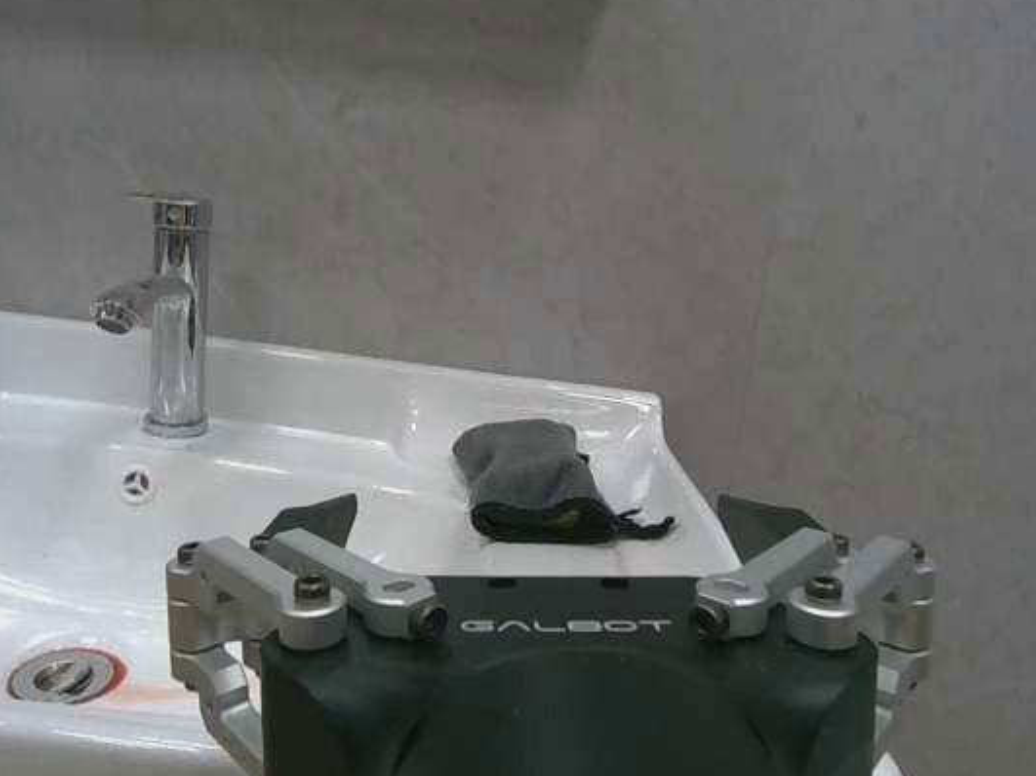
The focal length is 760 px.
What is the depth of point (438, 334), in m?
0.667
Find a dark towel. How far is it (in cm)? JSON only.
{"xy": [535, 494], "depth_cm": 48.5}
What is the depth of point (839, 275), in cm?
66.0
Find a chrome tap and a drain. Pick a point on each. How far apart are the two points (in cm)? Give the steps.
Chrome tap: pixel (166, 301), depth ≈ 56.3 cm
Drain: pixel (67, 675), depth ≈ 48.5 cm
Offset in the image plane ≈ 24.8 cm
Depth offset = 56.3 - 48.5 = 7.8 cm
Total distance = sqrt(offset in the image plane^2 + depth offset^2) = sqrt(24.8^2 + 7.8^2) = 26.0 cm
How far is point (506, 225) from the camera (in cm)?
65.4
